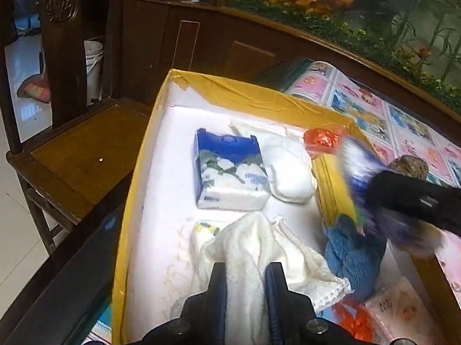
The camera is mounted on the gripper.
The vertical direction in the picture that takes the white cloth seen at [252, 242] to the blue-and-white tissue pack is up.
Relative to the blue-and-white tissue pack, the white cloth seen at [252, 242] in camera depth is closer.
